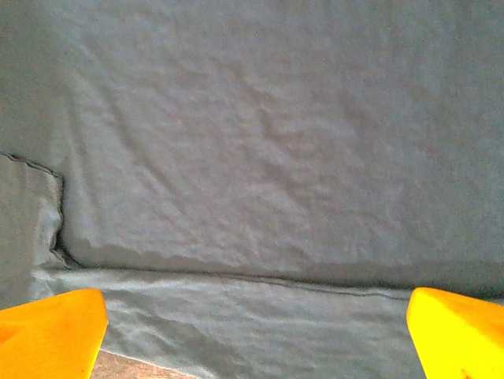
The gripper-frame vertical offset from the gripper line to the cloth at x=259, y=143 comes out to 0.3 cm up.
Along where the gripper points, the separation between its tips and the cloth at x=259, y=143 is 14.5 cm.
